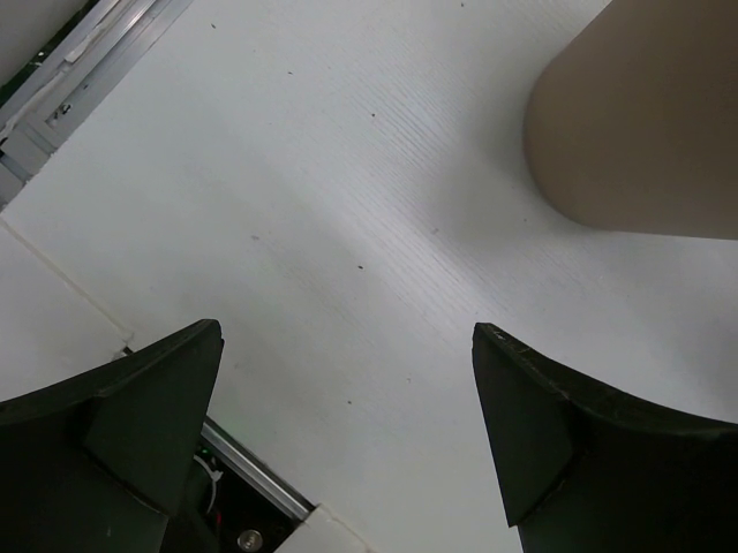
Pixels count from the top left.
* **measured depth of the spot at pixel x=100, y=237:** 354mm
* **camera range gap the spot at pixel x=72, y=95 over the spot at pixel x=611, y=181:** 99mm
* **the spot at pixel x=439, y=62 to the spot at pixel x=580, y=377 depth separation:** 260mm
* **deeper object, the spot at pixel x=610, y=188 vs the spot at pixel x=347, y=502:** The spot at pixel x=347, y=502
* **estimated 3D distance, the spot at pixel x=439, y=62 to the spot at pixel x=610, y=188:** 169mm
